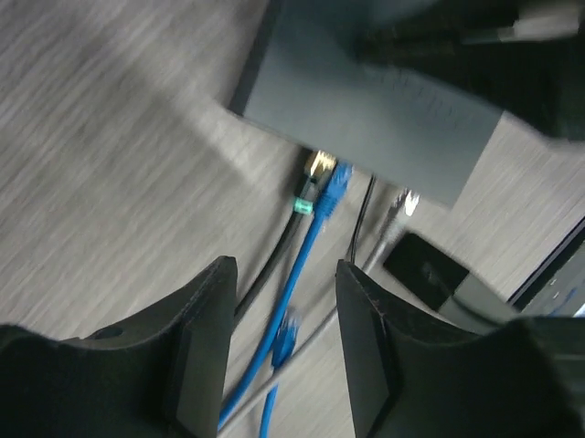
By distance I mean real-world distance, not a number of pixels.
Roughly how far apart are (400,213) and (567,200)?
0.786ft

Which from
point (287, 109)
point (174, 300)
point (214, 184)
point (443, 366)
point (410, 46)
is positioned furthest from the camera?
point (214, 184)

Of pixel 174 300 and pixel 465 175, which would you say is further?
pixel 465 175

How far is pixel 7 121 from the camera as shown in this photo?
0.467ft

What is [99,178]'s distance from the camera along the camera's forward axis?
0.165 m

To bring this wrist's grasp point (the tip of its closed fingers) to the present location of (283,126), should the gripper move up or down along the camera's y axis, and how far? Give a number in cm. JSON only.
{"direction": "up", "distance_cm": 6.2}

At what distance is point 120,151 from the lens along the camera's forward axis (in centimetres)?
16.4

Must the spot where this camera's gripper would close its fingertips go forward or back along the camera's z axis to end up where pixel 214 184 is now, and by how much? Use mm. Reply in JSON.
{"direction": "forward", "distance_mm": 41}

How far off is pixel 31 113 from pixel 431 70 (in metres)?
0.157

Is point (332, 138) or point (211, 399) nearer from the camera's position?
point (211, 399)

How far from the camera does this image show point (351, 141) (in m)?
0.186

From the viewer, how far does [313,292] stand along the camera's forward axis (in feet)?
0.825

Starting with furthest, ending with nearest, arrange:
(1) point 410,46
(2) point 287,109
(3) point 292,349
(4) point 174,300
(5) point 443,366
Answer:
(3) point 292,349, (2) point 287,109, (1) point 410,46, (4) point 174,300, (5) point 443,366

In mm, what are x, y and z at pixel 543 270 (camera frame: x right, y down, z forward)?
(277, 55, 393)

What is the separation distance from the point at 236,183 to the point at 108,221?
6.6 cm

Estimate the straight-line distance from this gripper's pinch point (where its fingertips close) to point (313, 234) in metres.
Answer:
0.068

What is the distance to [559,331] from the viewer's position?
34mm

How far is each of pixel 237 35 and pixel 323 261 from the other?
0.479ft

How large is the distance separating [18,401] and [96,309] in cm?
17.4

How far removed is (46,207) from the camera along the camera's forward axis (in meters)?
0.160

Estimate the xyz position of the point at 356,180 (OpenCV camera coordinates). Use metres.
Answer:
(0.041, -0.026, 0.230)

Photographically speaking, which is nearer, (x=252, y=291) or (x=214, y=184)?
(x=214, y=184)

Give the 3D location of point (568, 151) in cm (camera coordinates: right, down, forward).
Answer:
(25.1, -6.4, 32.4)

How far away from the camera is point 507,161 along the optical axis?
0.291 meters

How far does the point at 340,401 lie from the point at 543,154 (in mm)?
280

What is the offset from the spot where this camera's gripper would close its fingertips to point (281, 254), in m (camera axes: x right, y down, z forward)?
(-0.003, 0.002, 0.066)

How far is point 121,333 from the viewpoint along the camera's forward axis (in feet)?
0.232
